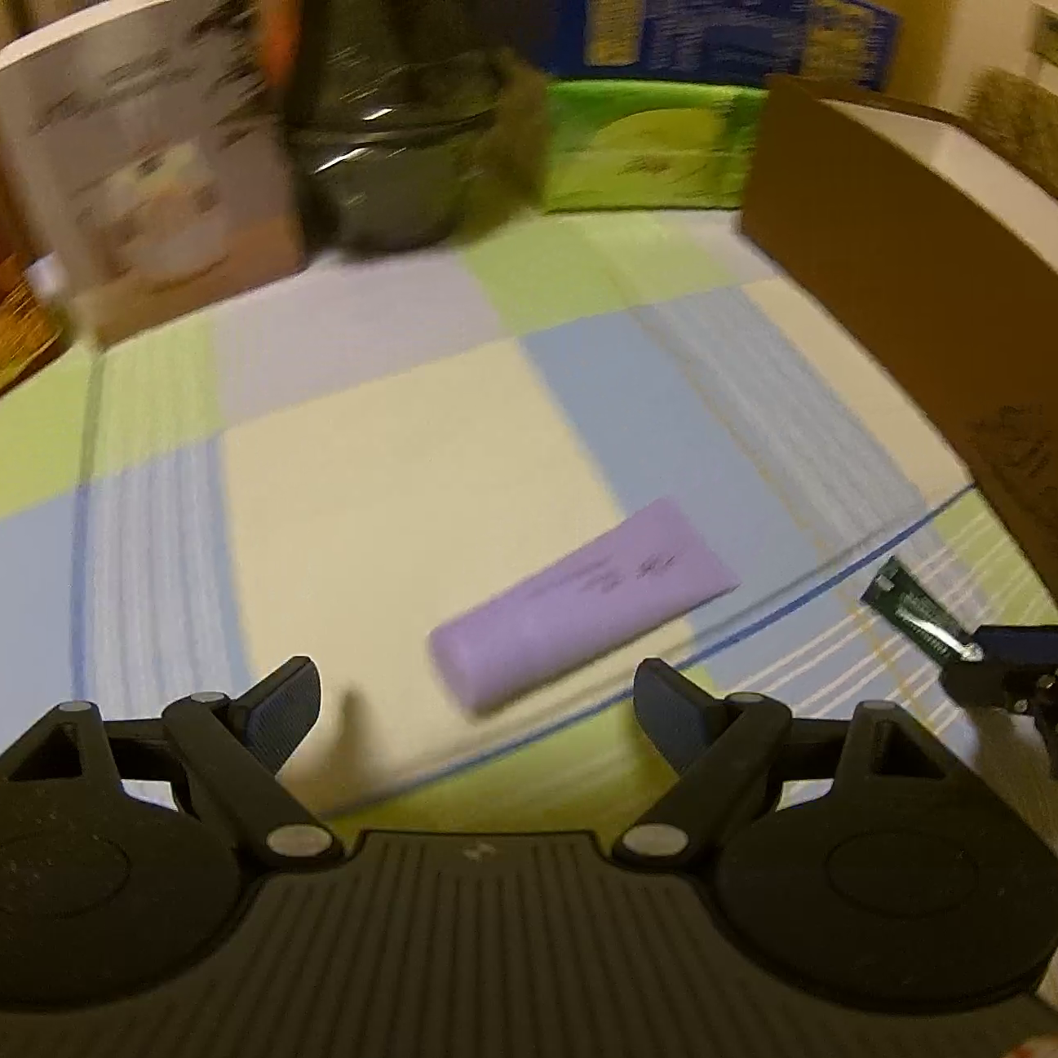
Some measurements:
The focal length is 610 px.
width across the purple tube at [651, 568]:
3 cm.
